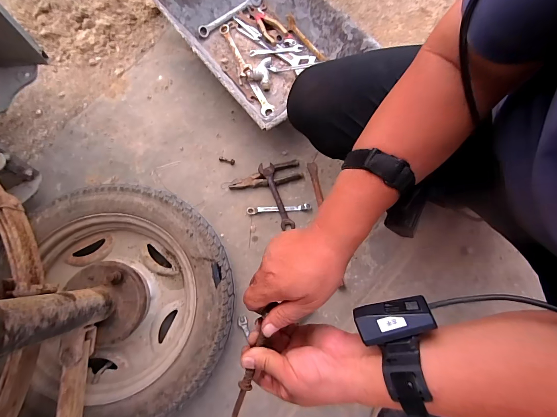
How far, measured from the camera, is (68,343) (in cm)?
42.1

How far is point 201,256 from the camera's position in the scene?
542 mm

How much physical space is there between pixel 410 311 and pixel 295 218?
38.6cm

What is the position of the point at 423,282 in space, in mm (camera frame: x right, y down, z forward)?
(297, 152, 604)

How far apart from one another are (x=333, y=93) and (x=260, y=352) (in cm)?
35.3

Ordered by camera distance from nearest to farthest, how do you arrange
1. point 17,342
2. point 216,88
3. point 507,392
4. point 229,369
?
point 507,392 < point 17,342 < point 229,369 < point 216,88

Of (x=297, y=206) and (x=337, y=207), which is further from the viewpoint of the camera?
(x=297, y=206)

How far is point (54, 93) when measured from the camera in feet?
2.509

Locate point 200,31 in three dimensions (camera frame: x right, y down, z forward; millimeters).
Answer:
(-202, -458, 762)

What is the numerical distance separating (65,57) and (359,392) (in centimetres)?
101.8

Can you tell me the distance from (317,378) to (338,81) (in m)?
0.379

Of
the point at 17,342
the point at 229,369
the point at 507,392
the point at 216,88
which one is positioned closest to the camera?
the point at 507,392

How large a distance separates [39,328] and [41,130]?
61.5cm

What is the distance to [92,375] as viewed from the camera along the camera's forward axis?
52.4 centimetres

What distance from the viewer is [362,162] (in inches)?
11.25

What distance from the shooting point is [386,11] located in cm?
78.6

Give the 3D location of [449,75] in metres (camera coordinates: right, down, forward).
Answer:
(0.148, -0.115, 0.254)

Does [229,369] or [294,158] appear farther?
[294,158]

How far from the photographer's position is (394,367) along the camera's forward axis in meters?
0.275

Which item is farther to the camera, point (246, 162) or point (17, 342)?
point (246, 162)

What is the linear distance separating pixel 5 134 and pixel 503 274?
1209 millimetres

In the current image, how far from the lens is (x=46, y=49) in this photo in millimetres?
807

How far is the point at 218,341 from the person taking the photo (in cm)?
52.0
